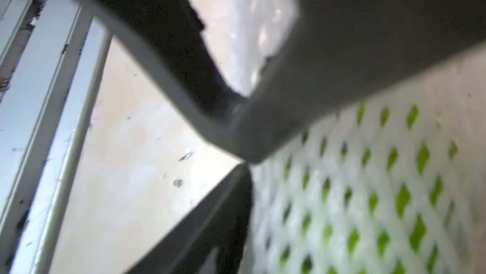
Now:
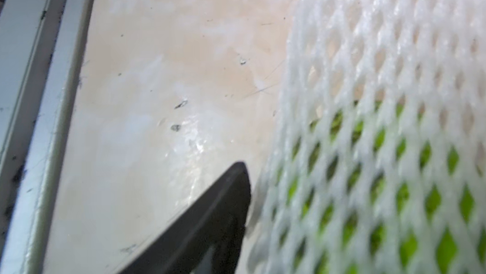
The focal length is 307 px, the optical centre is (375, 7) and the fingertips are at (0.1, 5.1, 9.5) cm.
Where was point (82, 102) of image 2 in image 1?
[90, 146]
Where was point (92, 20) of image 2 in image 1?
[108, 57]
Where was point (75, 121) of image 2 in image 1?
[81, 168]
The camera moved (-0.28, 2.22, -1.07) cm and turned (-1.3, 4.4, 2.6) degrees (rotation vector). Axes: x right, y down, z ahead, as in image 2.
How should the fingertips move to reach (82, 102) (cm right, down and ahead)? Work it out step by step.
In image 1: (90, 146)
Lens distortion: small
Without the rotation = (90, 146) rotated by (1.3, -4.4, -2.6) degrees = (53, 162)
Parallax in y = 162 - 102 = 60 px
Pixels from centre = 162 - 7 = 155 px
Depth = (focal length * move down - pixels from centre * move ahead) / parallax = (307 * 2.22 - 155 * (-1.07)) / 60 = (681.54 - (-165.85)) / 60 = 847.39 / 60 = 14.1 cm
Right of the camera ~ -13.5 cm
Down from the camera ~ 4.1 cm
From the fingertips = (right, down, depth) - fingertips = (-13.5, 4.1, 14.1) - (0.1, 5.1, 9.5) = (-13.6, -1.0, 4.6) cm
Would closing now pinch that exact spot? no
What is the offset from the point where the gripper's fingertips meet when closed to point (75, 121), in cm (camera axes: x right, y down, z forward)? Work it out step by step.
In image 1: (81, 168)
Lens distortion: small
Without the rotation = (81, 168) rotated by (1.3, -4.4, -2.6) degrees = (45, 186)
Parallax in y = 186 - 121 = 65 px
Pixels from centre = 186 - 7 = 179 px
Depth = (focal length * move down - pixels from centre * move ahead) / parallax = (307 * 2.22 - 179 * (-1.07)) / 65 = (681.54 - (-191.53)) / 65 = 873.07 / 65 = 13.4 cm
Right of the camera ~ -13.2 cm
Down from the camera ~ 4.7 cm
From the fingertips = (right, down, depth) - fingertips = (-13.2, 4.7, 13.4) - (0.1, 5.1, 9.5) = (-13.3, -0.4, 3.9) cm
Would closing now pinch that exact spot? no
